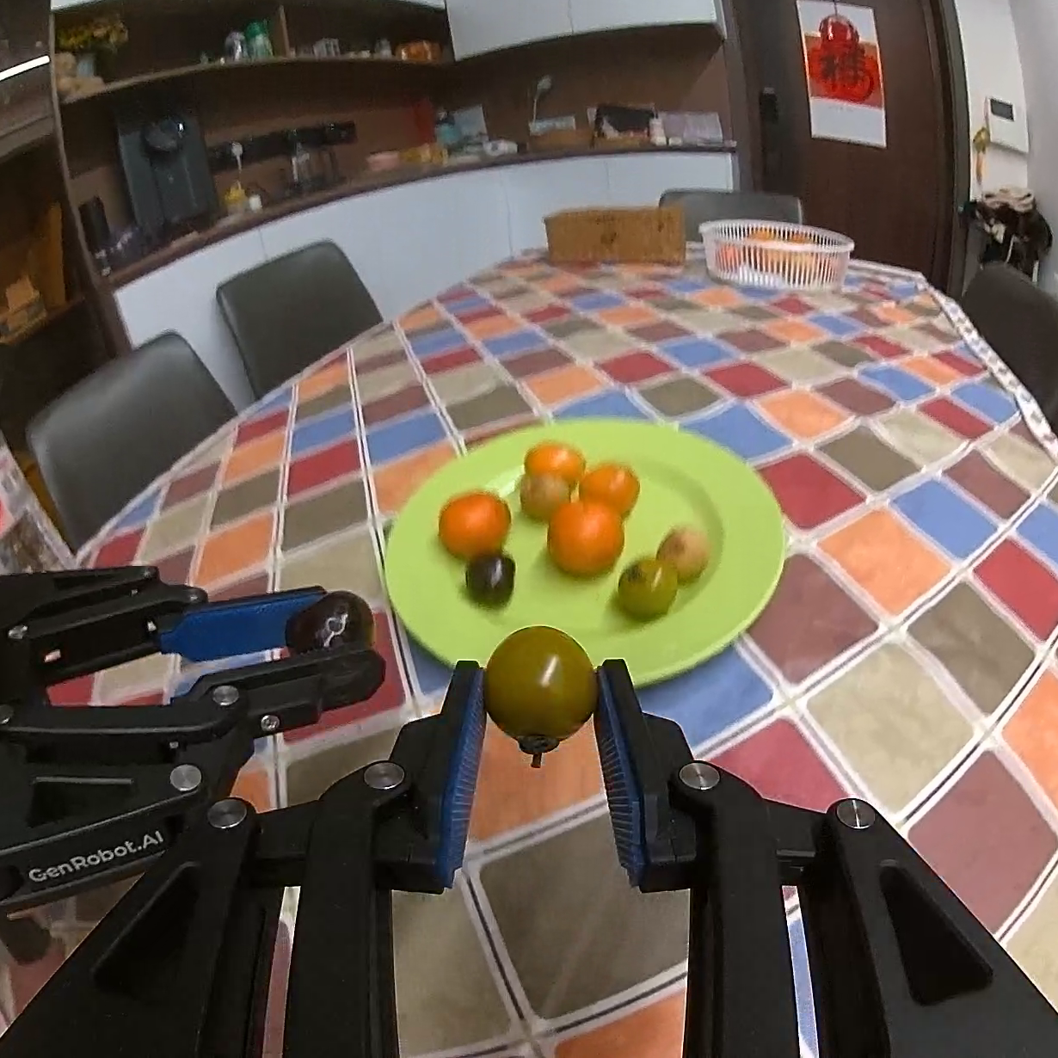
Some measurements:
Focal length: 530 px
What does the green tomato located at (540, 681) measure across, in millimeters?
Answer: Roughly 27 mm.
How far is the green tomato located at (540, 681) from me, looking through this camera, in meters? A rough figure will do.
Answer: I'd estimate 0.11 m.
